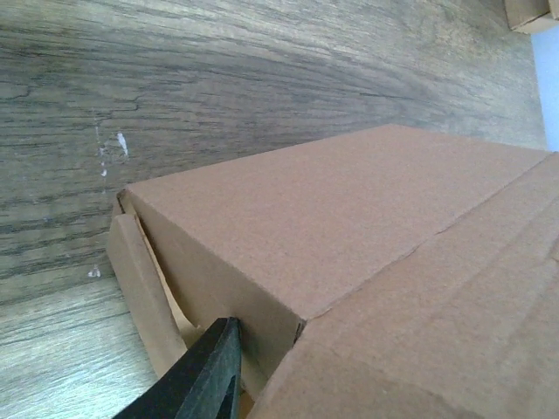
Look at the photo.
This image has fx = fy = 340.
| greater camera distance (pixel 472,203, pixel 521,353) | pixel 472,203 |
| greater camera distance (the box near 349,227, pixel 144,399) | the box near 349,227 |
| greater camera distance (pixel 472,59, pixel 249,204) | pixel 472,59 |
